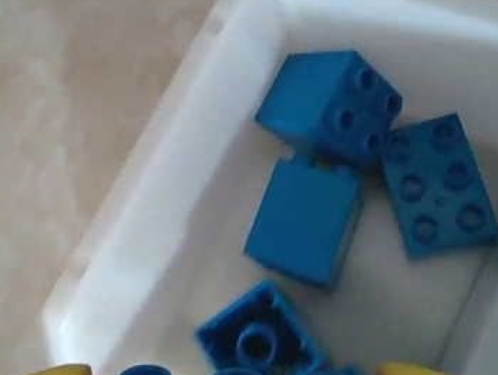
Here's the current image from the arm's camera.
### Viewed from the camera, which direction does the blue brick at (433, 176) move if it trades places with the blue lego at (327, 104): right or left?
Left.

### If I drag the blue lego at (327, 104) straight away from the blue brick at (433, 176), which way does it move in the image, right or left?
Left.

